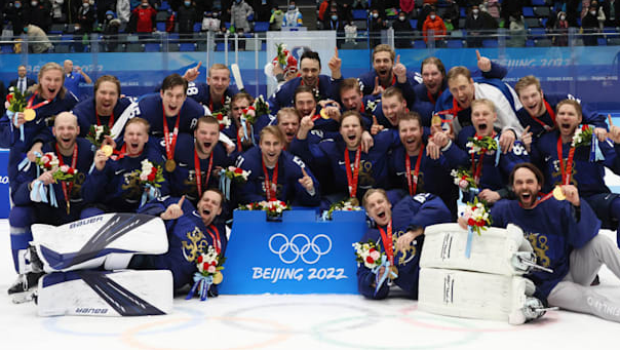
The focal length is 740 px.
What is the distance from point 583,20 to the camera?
1734cm

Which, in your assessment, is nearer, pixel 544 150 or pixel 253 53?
pixel 544 150

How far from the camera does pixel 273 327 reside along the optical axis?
180 inches

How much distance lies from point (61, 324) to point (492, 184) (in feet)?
11.0

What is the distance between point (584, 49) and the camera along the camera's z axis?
43.9 ft

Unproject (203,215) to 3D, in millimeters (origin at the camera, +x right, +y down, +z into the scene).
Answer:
(-804, 303, 5587)

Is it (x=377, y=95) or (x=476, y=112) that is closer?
(x=476, y=112)

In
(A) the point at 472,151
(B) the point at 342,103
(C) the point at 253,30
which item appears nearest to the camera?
(A) the point at 472,151

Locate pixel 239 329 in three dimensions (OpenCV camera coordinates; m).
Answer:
(-0.43, 0.95, 4.52)

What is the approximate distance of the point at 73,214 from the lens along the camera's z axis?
19.7 feet

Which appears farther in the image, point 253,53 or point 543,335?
point 253,53

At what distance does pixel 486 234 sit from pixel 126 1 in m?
16.3

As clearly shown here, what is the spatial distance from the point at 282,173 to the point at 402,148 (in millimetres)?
1011

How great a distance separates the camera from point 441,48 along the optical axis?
13129mm

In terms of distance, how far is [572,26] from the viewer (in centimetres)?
1831

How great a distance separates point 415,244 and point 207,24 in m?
14.0

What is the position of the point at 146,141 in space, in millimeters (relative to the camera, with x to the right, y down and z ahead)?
(-1266, -262, 5704)

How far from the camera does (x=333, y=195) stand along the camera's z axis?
21.2 ft

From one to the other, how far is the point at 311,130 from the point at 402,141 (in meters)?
1.17

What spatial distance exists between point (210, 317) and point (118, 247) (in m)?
0.81

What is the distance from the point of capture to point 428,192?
235 inches

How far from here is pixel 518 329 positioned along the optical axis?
4.41 metres

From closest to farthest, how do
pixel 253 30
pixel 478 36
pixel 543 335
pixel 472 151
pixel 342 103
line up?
pixel 543 335
pixel 472 151
pixel 342 103
pixel 478 36
pixel 253 30
